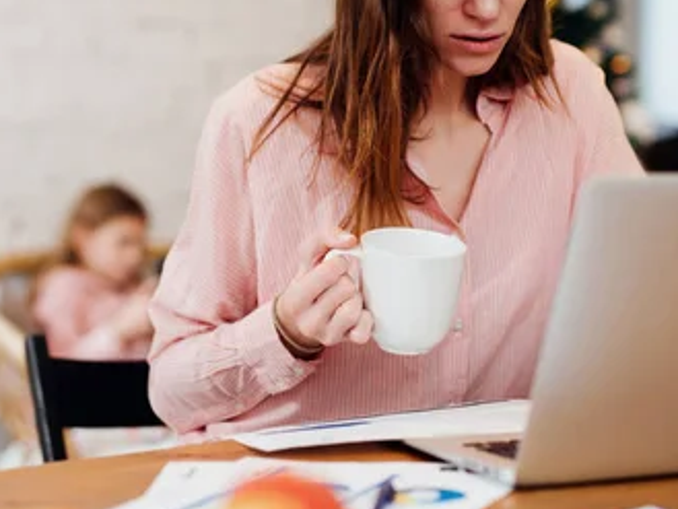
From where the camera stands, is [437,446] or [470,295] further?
[470,295]

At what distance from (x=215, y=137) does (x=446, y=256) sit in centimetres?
48

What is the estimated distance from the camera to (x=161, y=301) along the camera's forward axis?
1414 mm

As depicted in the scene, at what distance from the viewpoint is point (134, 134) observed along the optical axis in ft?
11.1

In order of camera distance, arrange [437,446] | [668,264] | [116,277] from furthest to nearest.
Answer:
[116,277] → [437,446] → [668,264]

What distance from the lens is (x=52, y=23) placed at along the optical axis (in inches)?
127

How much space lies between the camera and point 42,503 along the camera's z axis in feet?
3.00

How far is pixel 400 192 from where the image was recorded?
144 centimetres

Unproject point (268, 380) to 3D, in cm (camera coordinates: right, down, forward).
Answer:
(-6, 11, 126)

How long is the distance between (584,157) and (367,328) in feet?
1.85

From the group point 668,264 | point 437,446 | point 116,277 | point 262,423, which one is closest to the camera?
point 668,264

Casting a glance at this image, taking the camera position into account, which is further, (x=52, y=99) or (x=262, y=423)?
(x=52, y=99)

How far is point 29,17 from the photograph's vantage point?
3210mm

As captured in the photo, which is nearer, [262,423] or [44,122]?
[262,423]

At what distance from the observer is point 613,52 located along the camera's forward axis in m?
3.81

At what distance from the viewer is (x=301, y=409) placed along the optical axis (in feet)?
4.57

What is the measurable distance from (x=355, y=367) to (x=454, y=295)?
0.35 meters

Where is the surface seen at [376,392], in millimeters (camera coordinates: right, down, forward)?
(37, 137, 1396)

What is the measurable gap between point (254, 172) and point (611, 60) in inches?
97.9

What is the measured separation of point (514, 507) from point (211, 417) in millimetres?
542

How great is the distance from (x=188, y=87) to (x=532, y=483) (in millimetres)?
2631

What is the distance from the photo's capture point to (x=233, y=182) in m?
1.44

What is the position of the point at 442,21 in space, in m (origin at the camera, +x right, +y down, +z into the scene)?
(0.10, -0.23, 1.39)
